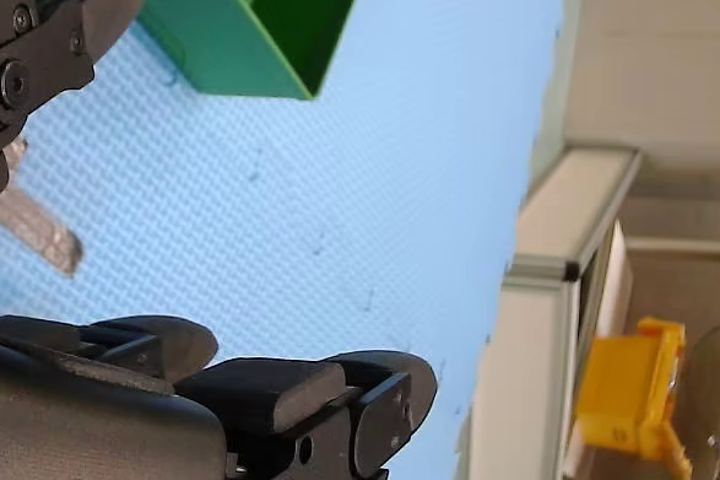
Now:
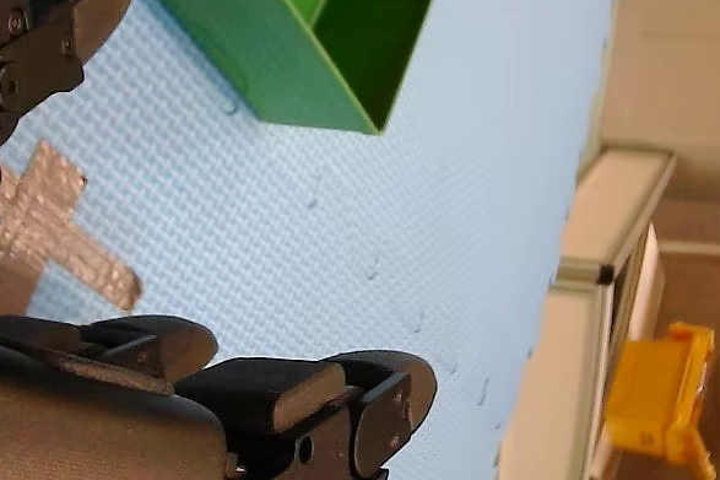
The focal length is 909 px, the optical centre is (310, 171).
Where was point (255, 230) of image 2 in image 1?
[196, 199]
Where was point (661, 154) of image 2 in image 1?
[626, 151]
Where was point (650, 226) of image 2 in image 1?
[616, 223]
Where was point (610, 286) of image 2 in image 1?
[576, 283]
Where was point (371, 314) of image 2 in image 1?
[317, 290]
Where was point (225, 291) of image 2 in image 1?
[167, 259]
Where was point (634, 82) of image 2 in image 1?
[597, 81]
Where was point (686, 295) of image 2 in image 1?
[655, 291]
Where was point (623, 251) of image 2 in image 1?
[589, 247]
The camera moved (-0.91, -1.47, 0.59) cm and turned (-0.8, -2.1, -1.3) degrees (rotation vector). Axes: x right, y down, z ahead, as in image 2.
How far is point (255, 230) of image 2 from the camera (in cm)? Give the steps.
In image 1: (196, 199)
Lens distortion: small
Without the rotation = (196, 199) rotated by (0.8, 2.1, 1.3) degrees = (229, 184)
Disparity in y = 184 - 230 = -46 px
Pixels from centre = 184 - 171 = 13 px
Depth = (focal length × move down - pixels from centre × move ahead) / disparity = (909 × (-1.47) - 13 × 0.59) / (-46) = (-1336.23 - 7.67) / (-46) = -1343.9 / (-46) = 29.2 cm
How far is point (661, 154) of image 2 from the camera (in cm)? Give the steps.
In image 1: (626, 151)
Lens distortion: too large to triangulate
Depth by eye ≈ 170.8 cm
